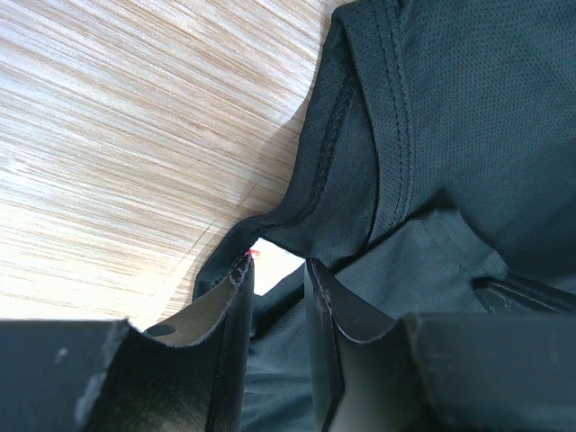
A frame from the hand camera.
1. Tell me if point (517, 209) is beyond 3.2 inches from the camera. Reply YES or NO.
YES
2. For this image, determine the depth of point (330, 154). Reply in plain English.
Measured from the camera, point (330, 154) is 4.9 inches away.
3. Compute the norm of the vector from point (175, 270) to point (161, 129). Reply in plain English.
A string stretched from point (175, 270) to point (161, 129) would measure 2.5 inches.
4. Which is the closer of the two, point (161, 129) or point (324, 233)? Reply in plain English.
Looking at point (161, 129) and point (324, 233), what sits nearer the lens is point (161, 129).
